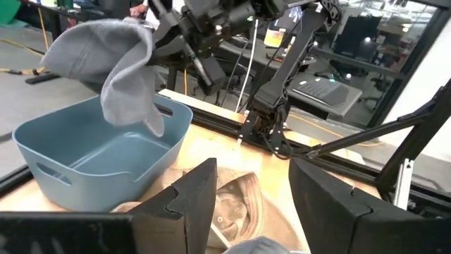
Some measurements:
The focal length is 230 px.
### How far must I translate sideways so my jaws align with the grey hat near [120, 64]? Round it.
Left: 6 in

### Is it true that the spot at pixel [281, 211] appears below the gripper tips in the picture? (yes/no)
Yes

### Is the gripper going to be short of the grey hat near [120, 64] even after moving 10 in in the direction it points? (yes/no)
No

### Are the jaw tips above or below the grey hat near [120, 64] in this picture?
Below

